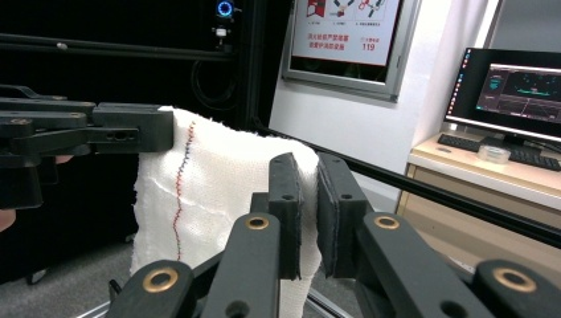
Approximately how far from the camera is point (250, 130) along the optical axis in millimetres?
1387

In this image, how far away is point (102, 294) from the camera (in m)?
1.27

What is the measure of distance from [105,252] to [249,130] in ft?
3.33

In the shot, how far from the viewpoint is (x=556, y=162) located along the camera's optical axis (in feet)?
3.67

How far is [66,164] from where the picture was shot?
1.19 m

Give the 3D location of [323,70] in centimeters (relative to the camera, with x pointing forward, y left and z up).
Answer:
(135.1, -20.5, 41.3)

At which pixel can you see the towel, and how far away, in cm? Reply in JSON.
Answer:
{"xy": [218, 192], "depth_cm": 15.9}

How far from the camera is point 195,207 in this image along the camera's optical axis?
16.6cm

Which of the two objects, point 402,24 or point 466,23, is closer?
point 402,24

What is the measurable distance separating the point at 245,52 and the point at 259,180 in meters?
1.24

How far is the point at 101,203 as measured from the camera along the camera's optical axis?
4.436 ft

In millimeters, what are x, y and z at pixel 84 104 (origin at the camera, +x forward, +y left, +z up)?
(162, 111, 31)

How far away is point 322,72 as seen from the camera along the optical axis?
4.449 ft

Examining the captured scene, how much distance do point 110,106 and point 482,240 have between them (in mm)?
1337

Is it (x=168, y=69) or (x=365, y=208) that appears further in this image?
(x=168, y=69)

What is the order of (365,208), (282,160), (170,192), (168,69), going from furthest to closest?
(168,69)
(170,192)
(282,160)
(365,208)

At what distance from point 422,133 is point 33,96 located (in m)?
1.32

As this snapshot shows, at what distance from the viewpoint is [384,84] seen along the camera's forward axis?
46.33 inches
